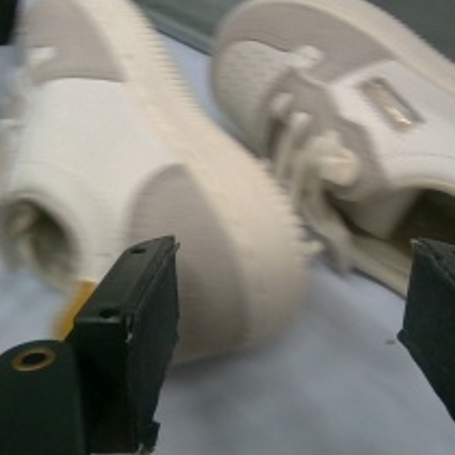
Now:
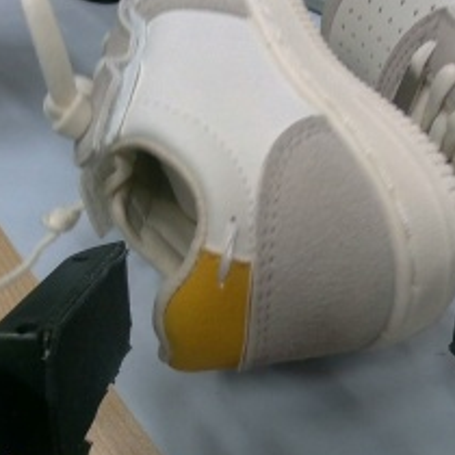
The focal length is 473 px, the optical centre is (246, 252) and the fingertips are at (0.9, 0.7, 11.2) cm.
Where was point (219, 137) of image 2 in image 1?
[94, 187]
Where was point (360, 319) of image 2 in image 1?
[220, 324]
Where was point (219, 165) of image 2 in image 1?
[94, 211]
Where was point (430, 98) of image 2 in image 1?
[289, 139]
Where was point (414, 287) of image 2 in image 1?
[260, 294]
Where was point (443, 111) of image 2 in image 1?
[298, 149]
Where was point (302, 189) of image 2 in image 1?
[162, 225]
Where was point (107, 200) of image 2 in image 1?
[14, 242]
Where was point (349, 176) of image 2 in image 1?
[202, 212]
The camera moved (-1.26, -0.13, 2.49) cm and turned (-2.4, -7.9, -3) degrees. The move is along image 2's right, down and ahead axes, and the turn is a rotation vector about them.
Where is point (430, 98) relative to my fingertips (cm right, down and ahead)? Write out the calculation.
In image 1: (289, 139)
Lens distortion: small
With the camera's turn undone = (289, 139) rotated by (2.4, 7.9, 3) degrees = (364, 119)
Disparity in x = 364 - 430 = -66 px
Pixels from centre = 364 - 246 = 118 px
Depth = (focal length × move right - pixels from centre × move ahead) / disparity = (473 × (-1.26) - 118 × 2.49) / (-66) = (-595.98 - 293.82) / (-66) = -889.8 / (-66) = 13.5 cm
Right of the camera = (x - centre x) × depth / focal length = (430 - 246) × 13.5 / 473 = 5.3 cm
Down from the camera = (y - centre y) × depth / focal length = (98 - 252) × 13.5 / 473 = -4.4 cm
Offset = (right, down, depth) - fingertips = (5.3, -4.4, 13.5) - (0.9, 0.7, 11.2) = (4.4, -5.1, 2.3) cm
Would the fingertips close on that exact spot? no
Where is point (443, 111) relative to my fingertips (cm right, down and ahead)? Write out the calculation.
In image 1: (298, 149)
Lens distortion: small
With the camera's turn undone = (298, 149) rotated by (2.4, 7.9, 3) degrees = (372, 130)
Disparity in x = 372 - 443 = -71 px
Pixels from centre = 372 - 246 = 126 px
Depth = (focal length × move right - pixels from centre × move ahead) / disparity = (473 × (-1.26) - 126 × 2.49) / (-71) = (-595.98 - 313.74) / (-71) = -909.72 / (-71) = 12.8 cm
Right of the camera = (x - centre x) × depth / focal length = (443 - 246) × 12.8 / 473 = 5.3 cm
Down from the camera = (y - centre y) × depth / focal length = (111 - 252) × 12.8 / 473 = -3.8 cm
Offset = (right, down, depth) - fingertips = (5.3, -3.8, 12.8) - (0.9, 0.7, 11.2) = (4.4, -4.5, 1.6) cm
Would the fingertips close on that exact spot? no
